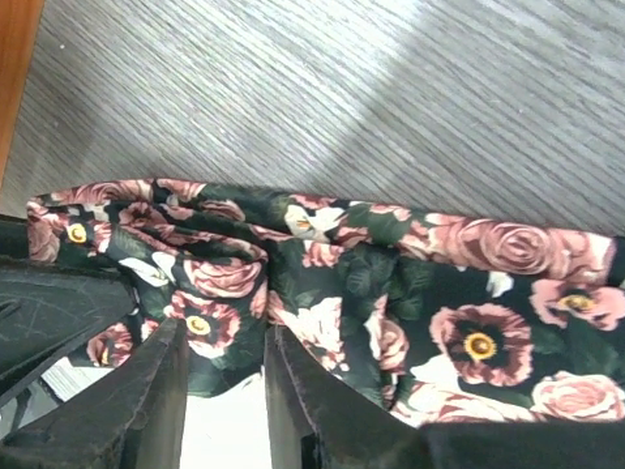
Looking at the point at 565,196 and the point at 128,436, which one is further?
the point at 565,196

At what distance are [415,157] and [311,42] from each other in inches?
1.54

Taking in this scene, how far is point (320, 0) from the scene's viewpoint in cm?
14.2

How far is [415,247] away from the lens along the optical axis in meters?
0.148

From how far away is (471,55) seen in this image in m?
0.131

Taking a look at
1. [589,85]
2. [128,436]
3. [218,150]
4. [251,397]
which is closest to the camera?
[128,436]

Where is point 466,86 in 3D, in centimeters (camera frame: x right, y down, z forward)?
(3.4, -3.3, 13.4)

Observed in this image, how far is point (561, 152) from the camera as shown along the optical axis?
13.0 centimetres

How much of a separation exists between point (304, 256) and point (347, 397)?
0.070m

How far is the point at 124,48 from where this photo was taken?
0.176 metres

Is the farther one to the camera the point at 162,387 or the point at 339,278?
the point at 339,278

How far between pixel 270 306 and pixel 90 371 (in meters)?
0.139

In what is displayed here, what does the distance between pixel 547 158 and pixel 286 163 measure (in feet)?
0.219

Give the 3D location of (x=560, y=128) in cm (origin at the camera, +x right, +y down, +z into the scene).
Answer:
(5.2, -2.2, 12.8)

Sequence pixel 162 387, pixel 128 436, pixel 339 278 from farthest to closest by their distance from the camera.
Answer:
pixel 339 278
pixel 162 387
pixel 128 436

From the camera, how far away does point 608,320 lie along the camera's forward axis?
12.8 centimetres

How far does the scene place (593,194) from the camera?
130mm

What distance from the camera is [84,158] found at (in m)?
0.204

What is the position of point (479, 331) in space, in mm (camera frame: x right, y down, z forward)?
(39, 23, 140)

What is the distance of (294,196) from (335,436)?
0.318 ft

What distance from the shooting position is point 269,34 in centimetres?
15.1

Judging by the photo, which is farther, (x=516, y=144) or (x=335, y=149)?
(x=335, y=149)

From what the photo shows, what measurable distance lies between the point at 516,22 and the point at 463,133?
0.082ft
